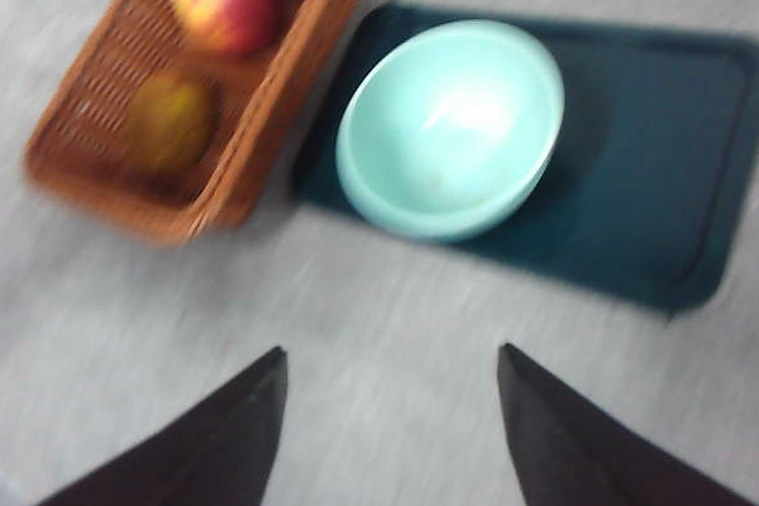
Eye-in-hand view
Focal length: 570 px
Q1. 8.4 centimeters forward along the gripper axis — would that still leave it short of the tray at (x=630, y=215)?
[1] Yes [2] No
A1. 1

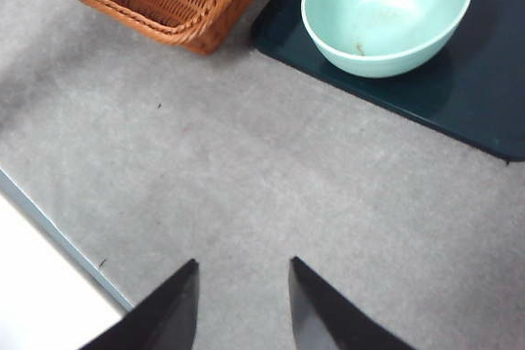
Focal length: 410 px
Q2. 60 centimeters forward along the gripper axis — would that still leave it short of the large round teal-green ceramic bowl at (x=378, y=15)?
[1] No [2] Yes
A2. 1

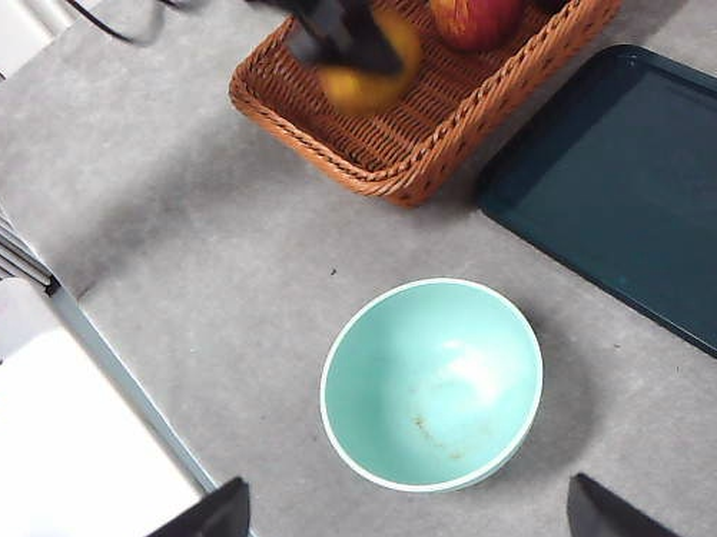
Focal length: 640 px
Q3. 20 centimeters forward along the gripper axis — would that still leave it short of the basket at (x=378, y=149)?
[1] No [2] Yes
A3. 2

